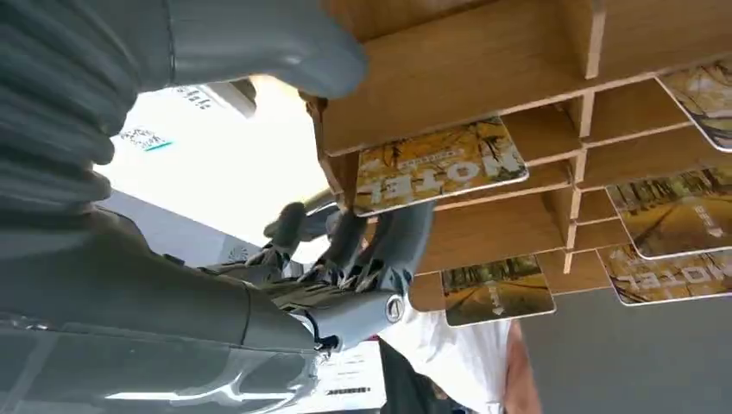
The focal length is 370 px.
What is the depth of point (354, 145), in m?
0.15
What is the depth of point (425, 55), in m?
0.15
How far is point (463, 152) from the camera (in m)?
0.13
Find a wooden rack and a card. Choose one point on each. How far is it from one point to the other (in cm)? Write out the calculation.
Wooden rack: at (550, 64), depth: about 13.8 cm
Card: at (458, 159), depth: about 12.6 cm
Difference in the image plane: about 5.3 cm
Depth difference = 13.8 - 12.6 = 1.2 cm
Total distance = sqrt(difference in the image plane^2 + depth difference^2) = sqrt(5.3^2 + 1.2^2) = 5.4 cm
